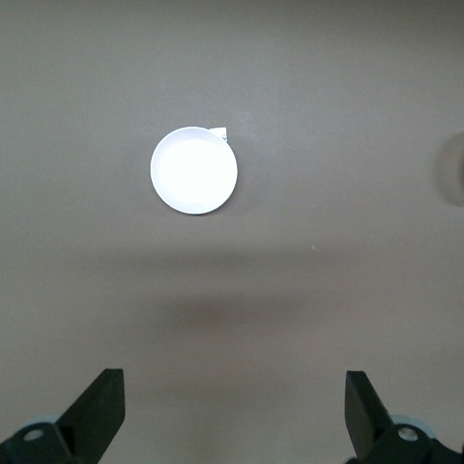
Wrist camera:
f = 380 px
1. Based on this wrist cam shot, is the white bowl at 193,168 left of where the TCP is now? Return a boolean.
True
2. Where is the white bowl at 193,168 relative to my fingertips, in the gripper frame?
89 mm to the left, then 127 mm up, then 405 mm forward
